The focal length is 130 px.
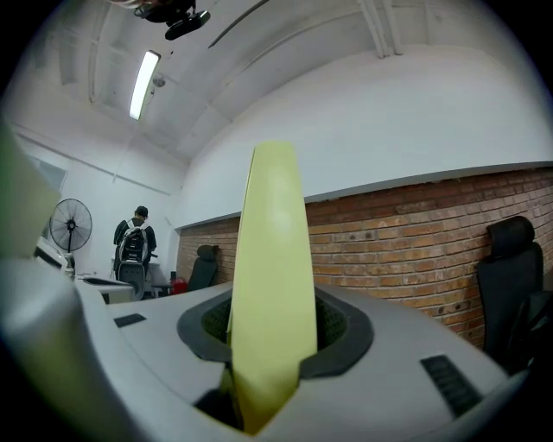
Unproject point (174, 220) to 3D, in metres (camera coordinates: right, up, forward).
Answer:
(-2.104, -0.045, 2.308)

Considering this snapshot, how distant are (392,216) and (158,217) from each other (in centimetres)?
335.1

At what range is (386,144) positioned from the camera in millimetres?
509

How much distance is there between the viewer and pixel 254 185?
0.10 m

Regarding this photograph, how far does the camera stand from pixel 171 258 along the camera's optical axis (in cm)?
214.3

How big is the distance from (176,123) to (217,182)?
1.72 meters

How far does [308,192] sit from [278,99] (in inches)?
50.81

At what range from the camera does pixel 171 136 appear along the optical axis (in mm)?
1967

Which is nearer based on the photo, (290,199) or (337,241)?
(290,199)

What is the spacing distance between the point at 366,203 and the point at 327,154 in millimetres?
365

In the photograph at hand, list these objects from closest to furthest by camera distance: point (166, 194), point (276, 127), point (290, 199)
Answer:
point (290, 199)
point (276, 127)
point (166, 194)

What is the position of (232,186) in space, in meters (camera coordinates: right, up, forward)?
(-0.422, 0.311, 1.202)

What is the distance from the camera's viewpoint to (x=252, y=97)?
1.42m

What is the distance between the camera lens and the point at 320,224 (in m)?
0.77

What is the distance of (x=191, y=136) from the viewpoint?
2.03m

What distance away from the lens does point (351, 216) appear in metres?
0.67

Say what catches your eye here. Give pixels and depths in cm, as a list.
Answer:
- folder (270, 276): 6.9 cm
